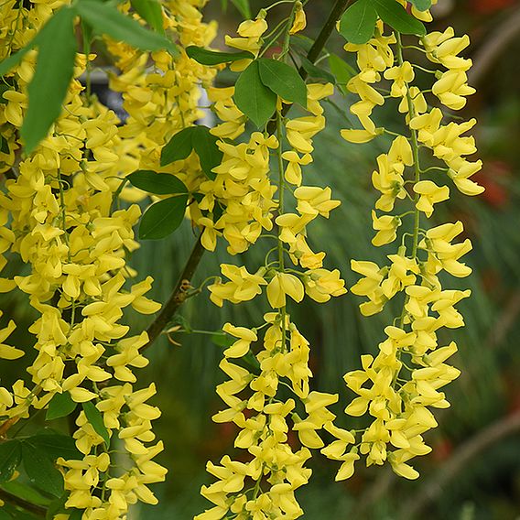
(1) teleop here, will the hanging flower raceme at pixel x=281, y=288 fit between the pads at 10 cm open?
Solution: Yes
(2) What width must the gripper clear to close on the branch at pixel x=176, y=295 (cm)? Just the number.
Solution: 0.8
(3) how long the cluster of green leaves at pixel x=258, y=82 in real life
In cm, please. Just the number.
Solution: 6.5
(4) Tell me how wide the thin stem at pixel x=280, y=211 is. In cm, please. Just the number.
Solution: 0.2
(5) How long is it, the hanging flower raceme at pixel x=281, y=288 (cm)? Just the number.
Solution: 25.2
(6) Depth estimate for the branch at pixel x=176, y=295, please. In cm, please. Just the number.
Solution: 77.2
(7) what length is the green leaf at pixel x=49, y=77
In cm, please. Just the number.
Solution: 5.7
